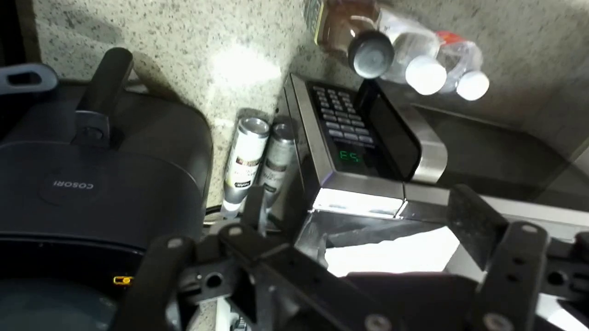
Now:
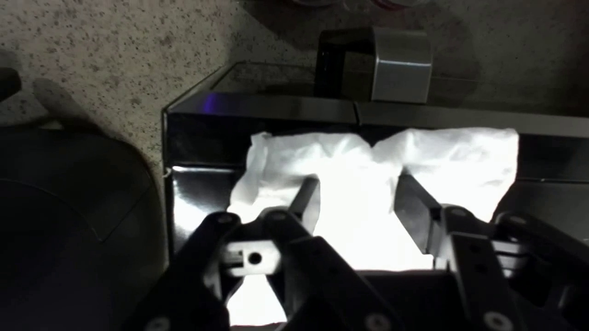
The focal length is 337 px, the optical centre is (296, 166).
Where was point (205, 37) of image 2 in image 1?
[277, 45]
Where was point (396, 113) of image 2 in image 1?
[421, 194]
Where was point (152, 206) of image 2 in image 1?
[211, 160]
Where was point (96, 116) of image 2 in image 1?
[177, 87]
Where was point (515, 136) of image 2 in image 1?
hidden
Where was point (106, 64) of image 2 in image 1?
[194, 50]
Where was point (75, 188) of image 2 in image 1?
[186, 161]
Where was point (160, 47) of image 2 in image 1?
[240, 45]
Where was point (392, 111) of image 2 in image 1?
[419, 192]
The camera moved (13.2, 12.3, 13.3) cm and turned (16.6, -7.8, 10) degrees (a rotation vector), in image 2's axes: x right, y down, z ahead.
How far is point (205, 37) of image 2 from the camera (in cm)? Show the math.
In image 1: (277, 45)
Lens distortion: small
Corrected for the turn = (277, 45) rotated by (-16.6, 7.8, -10) degrees = (312, 148)
Disparity in y = 148 - 37 = 111 px
Pixels from centre = 148 - 166 = -18 px
Depth = (focal length · move down - pixels from centre · move ahead) / disparity = (337 · 12.3 - (-18) · 13.3) / 111 = (4145.1 - (-239.4)) / 111 = 4384.5 / 111 = 39.5 cm
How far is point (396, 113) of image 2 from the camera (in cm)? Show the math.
In image 1: (421, 194)
Lens distortion: small
Corrected for the turn = (421, 194) rotated by (-16.6, 7.8, -10) degrees = (499, 272)
Disparity in y = 272 - 113 = 159 px
Pixels from centre = 272 - 166 = 106 px
Depth = (focal length · move down - pixels from centre · move ahead) / disparity = (337 · 12.3 - 106 · 13.3) / 159 = (4145.1 - 1409.8) / 159 = 2735.3 / 159 = 17.2 cm
